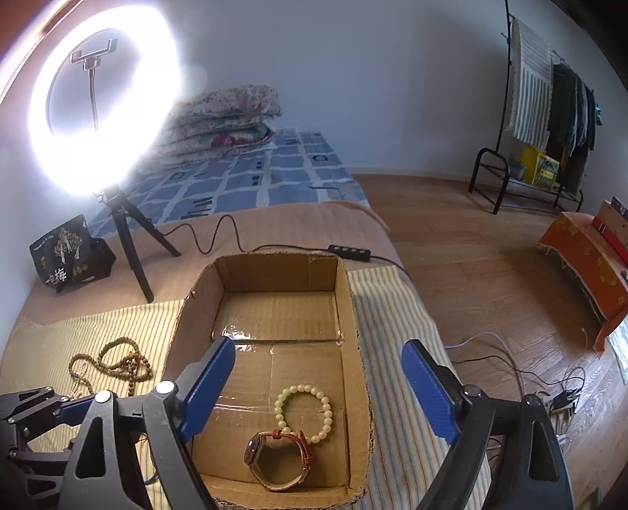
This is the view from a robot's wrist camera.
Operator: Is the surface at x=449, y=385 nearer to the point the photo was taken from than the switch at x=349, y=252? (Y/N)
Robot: Y
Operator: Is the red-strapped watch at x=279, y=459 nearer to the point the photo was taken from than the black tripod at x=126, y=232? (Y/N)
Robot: Y
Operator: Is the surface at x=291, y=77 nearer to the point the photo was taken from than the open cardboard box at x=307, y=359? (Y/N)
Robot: N
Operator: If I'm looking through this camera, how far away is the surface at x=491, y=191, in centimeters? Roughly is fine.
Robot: 151 centimeters, roughly.
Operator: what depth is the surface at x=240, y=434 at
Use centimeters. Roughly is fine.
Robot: Maybe 19 centimeters.
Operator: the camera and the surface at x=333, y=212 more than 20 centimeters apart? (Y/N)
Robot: Y
